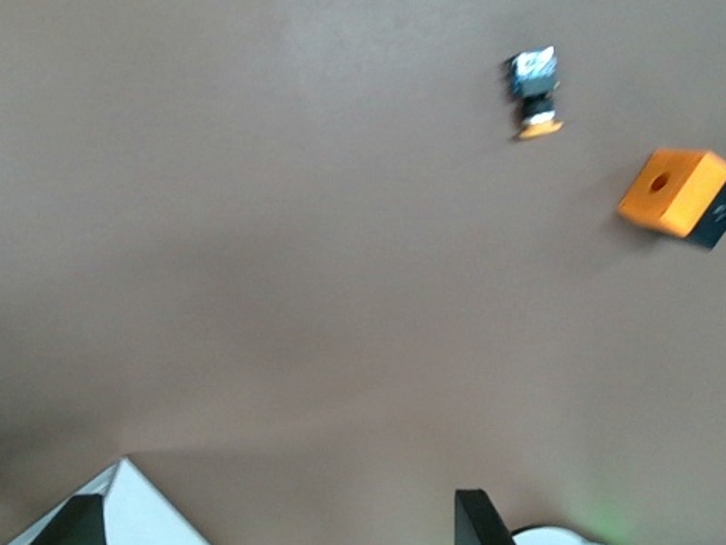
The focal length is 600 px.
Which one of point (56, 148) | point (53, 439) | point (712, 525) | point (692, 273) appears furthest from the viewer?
point (712, 525)

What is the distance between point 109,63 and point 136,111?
1.86 inches

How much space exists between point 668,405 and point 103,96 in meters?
0.701

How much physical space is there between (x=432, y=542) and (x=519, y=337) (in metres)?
0.271

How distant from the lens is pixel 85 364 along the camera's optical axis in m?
0.592

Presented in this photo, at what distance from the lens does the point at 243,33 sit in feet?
1.790

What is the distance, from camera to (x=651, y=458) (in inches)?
28.80

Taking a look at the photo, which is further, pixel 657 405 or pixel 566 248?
pixel 657 405

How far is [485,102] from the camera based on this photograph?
1.961ft

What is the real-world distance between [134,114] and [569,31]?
1.396ft

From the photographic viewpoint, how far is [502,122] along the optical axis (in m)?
0.605

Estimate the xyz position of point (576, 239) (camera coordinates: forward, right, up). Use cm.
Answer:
(64.8, 22.4, 3.5)

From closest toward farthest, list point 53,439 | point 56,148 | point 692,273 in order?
point 56,148
point 53,439
point 692,273

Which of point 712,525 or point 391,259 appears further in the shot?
point 712,525

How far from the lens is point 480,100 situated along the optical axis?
597 mm

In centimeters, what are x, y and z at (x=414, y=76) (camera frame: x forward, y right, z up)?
(58.0, 4.9, 18.8)

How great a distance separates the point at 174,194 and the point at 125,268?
0.090 meters

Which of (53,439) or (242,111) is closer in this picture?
(242,111)

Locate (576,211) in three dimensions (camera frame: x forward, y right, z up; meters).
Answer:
(0.640, 0.222, 0.063)

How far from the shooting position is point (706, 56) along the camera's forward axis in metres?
0.623

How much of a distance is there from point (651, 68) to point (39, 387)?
70.1cm

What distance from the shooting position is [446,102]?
1.941ft

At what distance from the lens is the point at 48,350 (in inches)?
22.93
